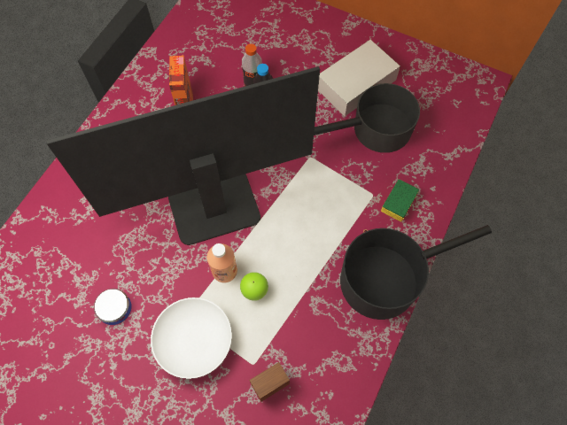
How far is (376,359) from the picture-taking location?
1.35 m

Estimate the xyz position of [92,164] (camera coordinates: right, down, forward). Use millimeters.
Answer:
(-388, -98, 1149)

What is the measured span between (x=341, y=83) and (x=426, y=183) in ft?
1.22

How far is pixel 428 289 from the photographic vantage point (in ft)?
7.85

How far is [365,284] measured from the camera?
142.3 centimetres

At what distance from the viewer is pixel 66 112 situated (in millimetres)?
2756

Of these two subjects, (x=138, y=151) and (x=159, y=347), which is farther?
(x=159, y=347)

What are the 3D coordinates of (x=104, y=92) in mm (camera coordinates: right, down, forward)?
(-842, -563, 2651)

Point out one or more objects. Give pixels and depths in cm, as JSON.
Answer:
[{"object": "block", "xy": [269, 382], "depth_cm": 126.2}, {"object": "can", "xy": [112, 306], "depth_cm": 136.6}]

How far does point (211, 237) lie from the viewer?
146.9 cm

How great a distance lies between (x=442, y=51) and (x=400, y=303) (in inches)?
32.15

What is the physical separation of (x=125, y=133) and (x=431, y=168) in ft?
2.82

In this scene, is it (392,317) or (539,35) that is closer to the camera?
(392,317)

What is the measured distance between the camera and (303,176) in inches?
61.16

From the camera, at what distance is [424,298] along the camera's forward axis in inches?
93.54

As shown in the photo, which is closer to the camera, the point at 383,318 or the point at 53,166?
the point at 383,318

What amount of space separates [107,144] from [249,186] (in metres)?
0.49

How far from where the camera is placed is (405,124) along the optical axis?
1.62 meters
